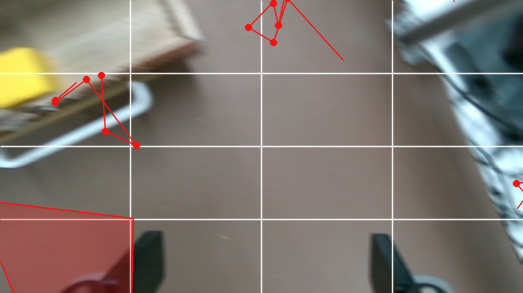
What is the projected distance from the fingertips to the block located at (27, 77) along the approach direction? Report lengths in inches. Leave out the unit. 7.9
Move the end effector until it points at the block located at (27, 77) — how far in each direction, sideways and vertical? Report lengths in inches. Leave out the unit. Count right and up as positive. (-10.1, 3.0)
